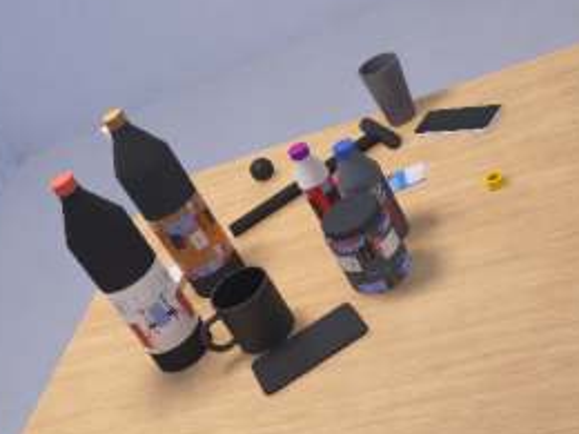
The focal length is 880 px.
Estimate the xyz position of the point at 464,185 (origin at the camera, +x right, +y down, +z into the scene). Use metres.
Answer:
(0.249, -0.044, 1.245)

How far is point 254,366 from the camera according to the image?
1128mm

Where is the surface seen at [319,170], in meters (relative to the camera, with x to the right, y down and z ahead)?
(0.043, -0.067, 1.264)

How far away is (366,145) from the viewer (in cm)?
144.4

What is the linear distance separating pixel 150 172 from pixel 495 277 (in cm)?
48.5

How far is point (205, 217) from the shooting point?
127.8 centimetres

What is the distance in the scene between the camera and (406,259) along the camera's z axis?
3.727ft

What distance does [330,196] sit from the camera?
1.282 meters

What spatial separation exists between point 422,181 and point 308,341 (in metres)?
0.333

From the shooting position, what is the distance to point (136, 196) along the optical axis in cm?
123.3

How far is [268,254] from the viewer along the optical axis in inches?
52.94

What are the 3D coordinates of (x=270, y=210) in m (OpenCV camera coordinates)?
(-0.031, -0.011, 1.424)

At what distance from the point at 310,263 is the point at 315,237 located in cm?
6.4

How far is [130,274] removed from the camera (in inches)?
44.39

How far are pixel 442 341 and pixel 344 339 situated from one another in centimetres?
13.1

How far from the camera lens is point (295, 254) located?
130.9 centimetres
